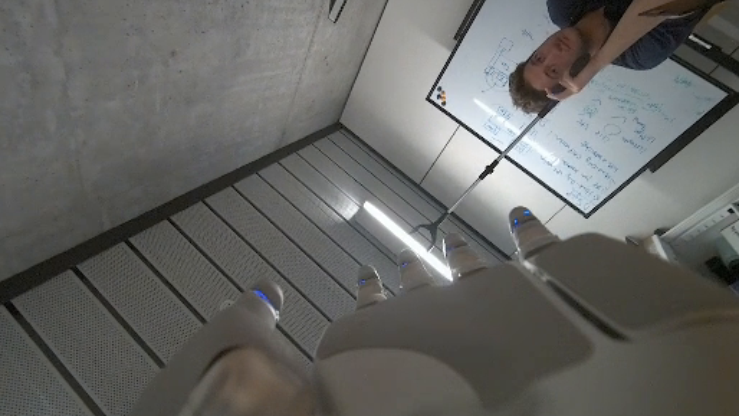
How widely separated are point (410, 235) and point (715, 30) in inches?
66.12

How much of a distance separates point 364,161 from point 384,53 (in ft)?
2.495

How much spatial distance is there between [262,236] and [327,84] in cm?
114.0

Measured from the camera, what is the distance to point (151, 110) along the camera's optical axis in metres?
1.193

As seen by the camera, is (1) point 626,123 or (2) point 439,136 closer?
(1) point 626,123

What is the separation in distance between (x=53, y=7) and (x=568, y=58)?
150.1cm

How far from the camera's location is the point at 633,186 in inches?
77.87

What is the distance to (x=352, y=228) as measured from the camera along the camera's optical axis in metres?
2.025

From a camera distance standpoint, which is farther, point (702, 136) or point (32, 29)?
point (702, 136)

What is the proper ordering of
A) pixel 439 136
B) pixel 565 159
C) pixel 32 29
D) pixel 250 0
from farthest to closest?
1. pixel 439 136
2. pixel 565 159
3. pixel 250 0
4. pixel 32 29

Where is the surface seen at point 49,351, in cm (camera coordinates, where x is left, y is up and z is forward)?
(110.6, -45.6, 104.2)

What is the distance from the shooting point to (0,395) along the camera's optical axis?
3.065 ft

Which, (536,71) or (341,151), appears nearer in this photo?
(536,71)

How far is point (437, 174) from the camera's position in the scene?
2.548 metres

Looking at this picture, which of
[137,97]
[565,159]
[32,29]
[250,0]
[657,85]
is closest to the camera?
[32,29]

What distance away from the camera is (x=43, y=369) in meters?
1.011

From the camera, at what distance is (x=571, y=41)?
108.6 centimetres

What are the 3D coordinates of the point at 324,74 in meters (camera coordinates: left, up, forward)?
(0.311, 0.832, 2.134)

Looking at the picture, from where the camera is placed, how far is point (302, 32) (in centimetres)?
169.0

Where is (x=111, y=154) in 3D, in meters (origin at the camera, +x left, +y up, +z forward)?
(0.981, 0.186, 1.155)

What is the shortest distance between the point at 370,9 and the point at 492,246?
71.75 inches

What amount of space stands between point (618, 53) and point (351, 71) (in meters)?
1.816

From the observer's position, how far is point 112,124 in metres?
1.089
